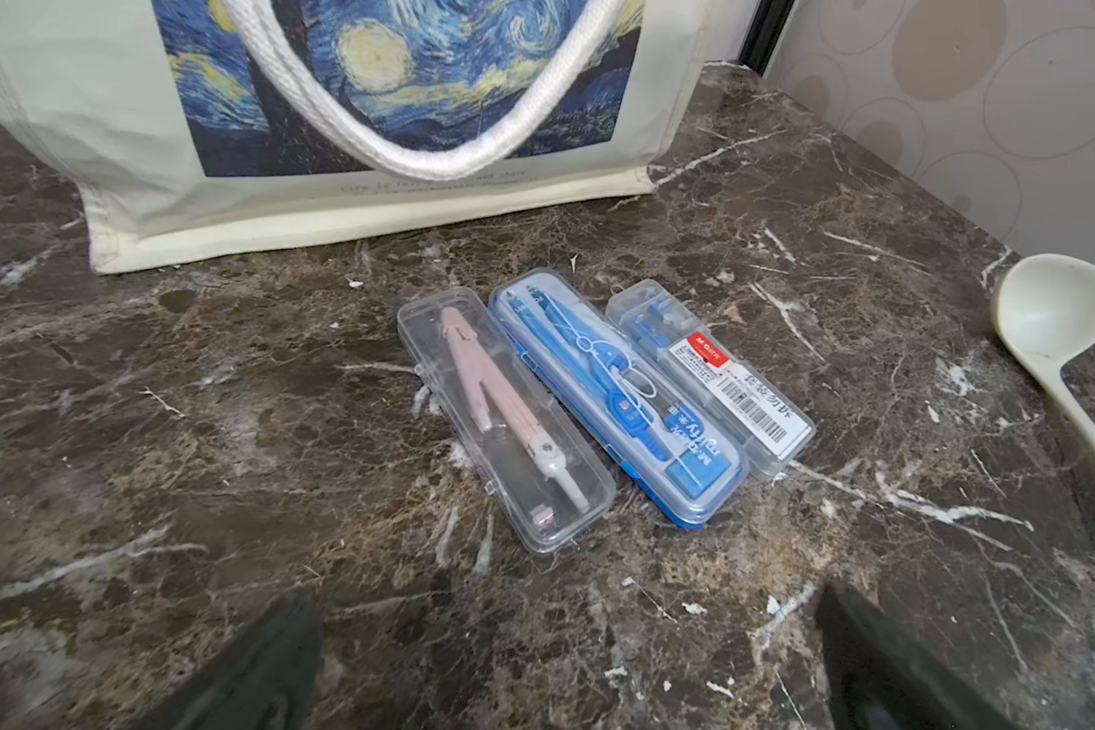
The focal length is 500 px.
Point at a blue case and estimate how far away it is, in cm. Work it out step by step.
Position in the image: (673, 450)
Opposite edges: (514, 281), (723, 500)
Apparent span = √((723 − 514)² + (500 − 281)²) = 303 px
Real span ≈ 15.5 cm
Distance from the camera = focal length × real span / apparent span = 500 × 15.5 / 303 = 25.6 cm
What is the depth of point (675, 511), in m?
0.221
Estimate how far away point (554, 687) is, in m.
0.181
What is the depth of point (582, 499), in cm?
21.2
